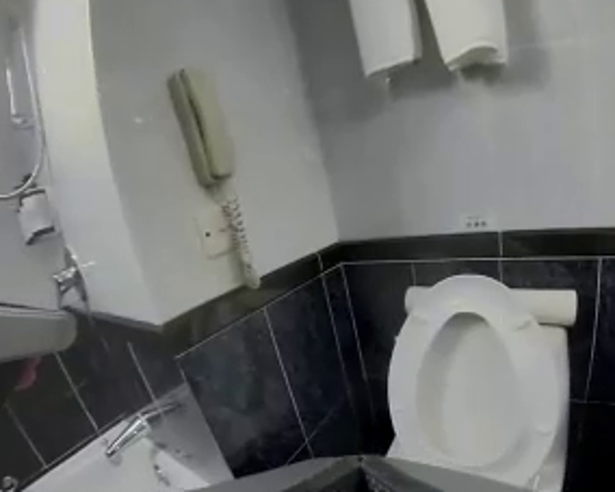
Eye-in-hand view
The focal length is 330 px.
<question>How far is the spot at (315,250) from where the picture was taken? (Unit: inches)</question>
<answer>Looks like 35.3 in.</answer>
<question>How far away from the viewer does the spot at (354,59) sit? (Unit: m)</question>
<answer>That's 0.807 m.</answer>
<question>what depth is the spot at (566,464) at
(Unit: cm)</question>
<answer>About 65.5 cm from the camera.</answer>
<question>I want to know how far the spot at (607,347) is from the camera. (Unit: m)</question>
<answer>It's about 0.559 m away.</answer>
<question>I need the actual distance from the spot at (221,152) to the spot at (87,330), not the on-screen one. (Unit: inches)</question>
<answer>They're about 37.4 in apart.</answer>
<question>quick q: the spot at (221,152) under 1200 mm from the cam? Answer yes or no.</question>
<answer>Yes.</answer>
